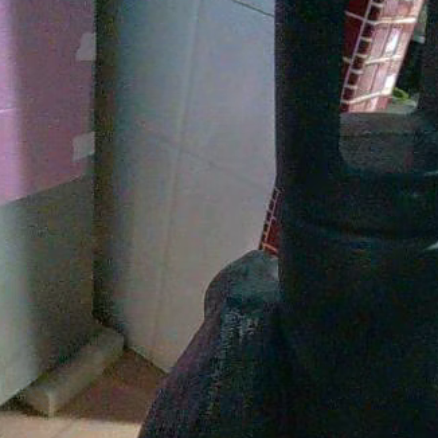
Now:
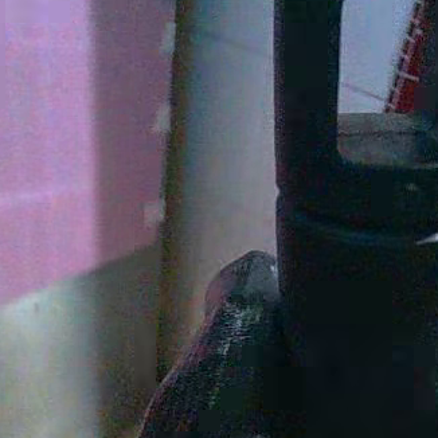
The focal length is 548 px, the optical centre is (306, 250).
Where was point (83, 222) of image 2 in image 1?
[5, 150]
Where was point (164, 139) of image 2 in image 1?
[91, 68]
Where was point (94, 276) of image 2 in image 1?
[21, 206]
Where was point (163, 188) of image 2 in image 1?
[92, 119]
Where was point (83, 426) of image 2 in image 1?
[17, 359]
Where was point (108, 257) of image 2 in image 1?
[34, 188]
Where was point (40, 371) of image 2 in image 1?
out of view
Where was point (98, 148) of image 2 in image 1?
[17, 73]
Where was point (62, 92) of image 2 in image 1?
out of view
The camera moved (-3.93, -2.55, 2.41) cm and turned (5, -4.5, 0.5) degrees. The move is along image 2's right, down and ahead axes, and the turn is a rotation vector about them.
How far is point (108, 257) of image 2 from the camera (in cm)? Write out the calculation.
In image 1: (34, 188)
Lens distortion: small
Corrected for the turn = (34, 188) rotated by (-5, 4.5, -0.5) degrees = (87, 239)
Parallax in x = 87 - 108 = -21 px
Pixels from centre = 87 - 306 = -219 px
Depth = (focal length * move right - pixels from centre * move ahead) / parallax = (548 * (-3.93) - (-219) * 2.41) / (-21) = (-2153.64 - (-527.79)) / (-21) = -1625.85 / (-21) = 77.4 cm
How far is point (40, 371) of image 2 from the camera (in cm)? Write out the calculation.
In image 1: out of view, so can't triangulate
Estimated depth: about 75.1 cm
